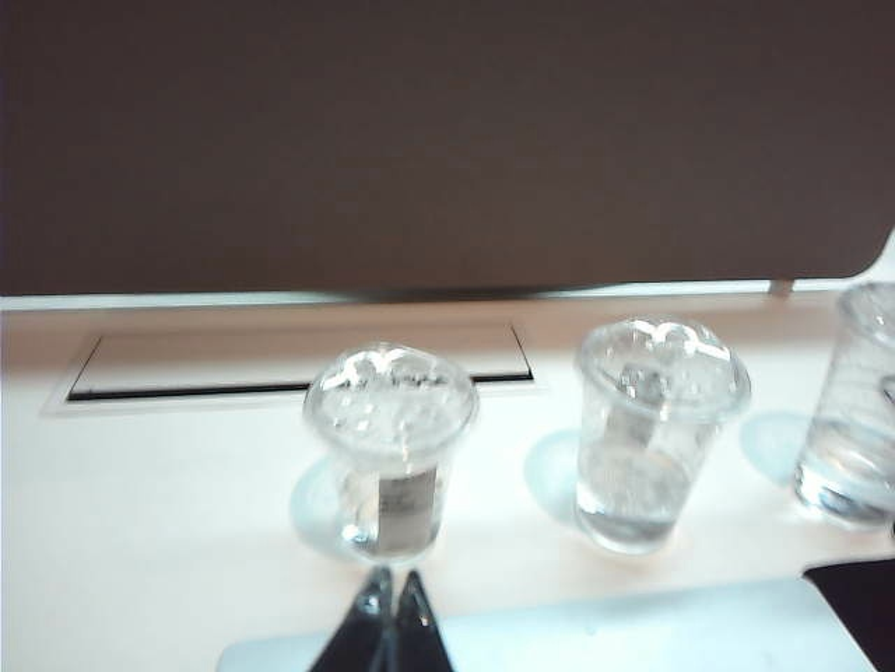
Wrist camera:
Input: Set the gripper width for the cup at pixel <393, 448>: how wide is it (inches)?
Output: I'd put it at 3.0 inches.
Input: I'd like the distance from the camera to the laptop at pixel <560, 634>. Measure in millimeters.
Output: About 333 millimeters from the camera.
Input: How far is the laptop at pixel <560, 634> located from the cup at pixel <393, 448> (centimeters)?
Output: Estimated: 13.1 centimeters.
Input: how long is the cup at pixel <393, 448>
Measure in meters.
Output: around 0.132 meters
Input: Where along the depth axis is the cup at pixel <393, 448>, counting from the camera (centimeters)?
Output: Maybe 32.4 centimeters.
